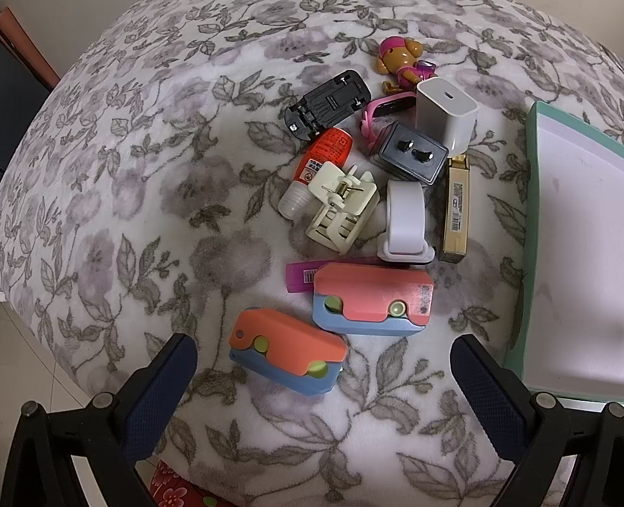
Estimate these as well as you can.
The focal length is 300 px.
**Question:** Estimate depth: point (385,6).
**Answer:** 286 millimetres.

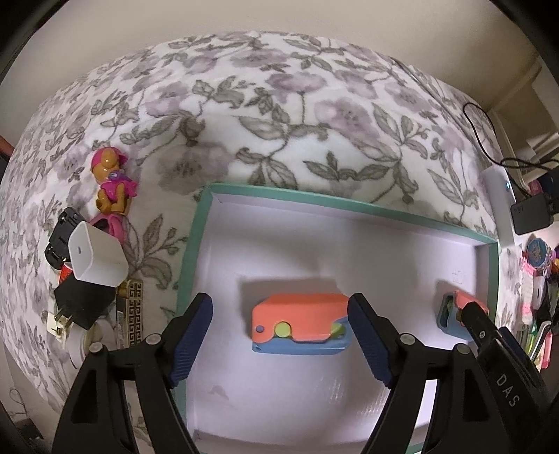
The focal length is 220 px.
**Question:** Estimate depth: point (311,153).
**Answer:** 182 millimetres.

